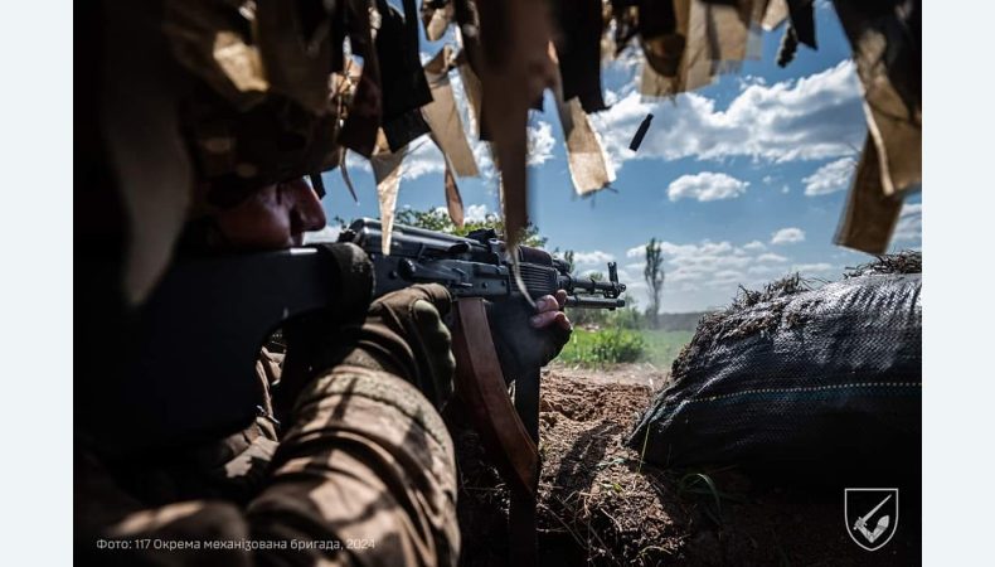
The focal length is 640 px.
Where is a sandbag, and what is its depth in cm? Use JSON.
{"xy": [797, 381], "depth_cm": 124.4}
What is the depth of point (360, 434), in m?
0.61
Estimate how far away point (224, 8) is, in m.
0.51
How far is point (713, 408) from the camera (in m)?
1.34
